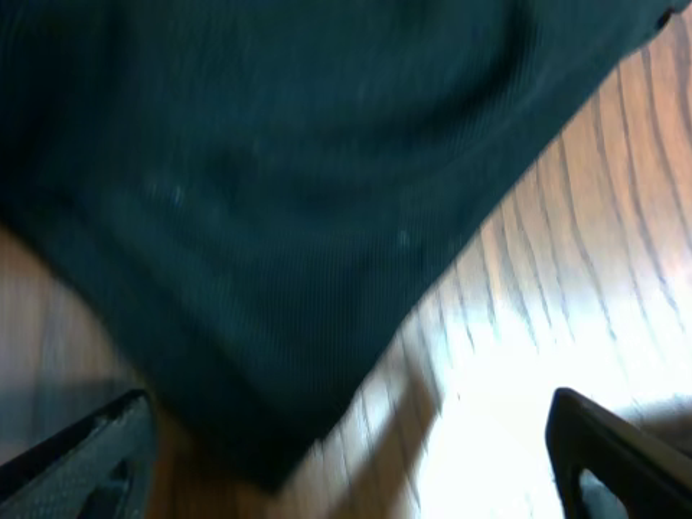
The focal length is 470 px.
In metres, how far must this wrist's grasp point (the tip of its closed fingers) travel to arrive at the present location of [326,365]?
0.02

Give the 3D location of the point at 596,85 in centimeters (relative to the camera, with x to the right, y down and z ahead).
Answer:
(7.4, -5.2, 13.7)

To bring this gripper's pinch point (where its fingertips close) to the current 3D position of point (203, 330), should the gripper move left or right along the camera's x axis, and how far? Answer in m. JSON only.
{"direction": "left", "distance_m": 0.032}

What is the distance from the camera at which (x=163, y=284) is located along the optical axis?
0.10 metres

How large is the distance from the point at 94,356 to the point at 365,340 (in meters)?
0.06

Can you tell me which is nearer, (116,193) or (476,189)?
(116,193)

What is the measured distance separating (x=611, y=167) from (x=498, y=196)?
43mm

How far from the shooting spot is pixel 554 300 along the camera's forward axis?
0.423ft

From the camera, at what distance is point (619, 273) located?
13.6cm

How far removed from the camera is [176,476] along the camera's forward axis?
10.0cm

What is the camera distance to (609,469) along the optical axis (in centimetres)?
7.2

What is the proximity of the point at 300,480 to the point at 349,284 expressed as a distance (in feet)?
0.15

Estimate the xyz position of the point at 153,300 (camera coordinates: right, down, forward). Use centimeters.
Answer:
(-4.2, 0.9, 10.2)

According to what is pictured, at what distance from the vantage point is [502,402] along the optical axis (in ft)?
0.40

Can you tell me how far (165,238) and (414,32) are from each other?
0.239 feet

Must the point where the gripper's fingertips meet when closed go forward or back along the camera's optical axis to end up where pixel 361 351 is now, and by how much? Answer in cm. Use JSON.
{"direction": "forward", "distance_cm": 1.8}

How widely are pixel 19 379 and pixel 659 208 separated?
0.17 m

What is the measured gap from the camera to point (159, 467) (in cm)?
9.9

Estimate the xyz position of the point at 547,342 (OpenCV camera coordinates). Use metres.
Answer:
(0.055, 0.023, 0.127)

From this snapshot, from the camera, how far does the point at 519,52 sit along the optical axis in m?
0.12

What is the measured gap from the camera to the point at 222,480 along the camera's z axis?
102 millimetres

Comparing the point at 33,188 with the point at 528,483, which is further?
the point at 528,483

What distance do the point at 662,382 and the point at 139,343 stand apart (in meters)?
0.14

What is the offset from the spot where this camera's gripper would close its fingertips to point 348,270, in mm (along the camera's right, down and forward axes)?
(0, -32, 19)
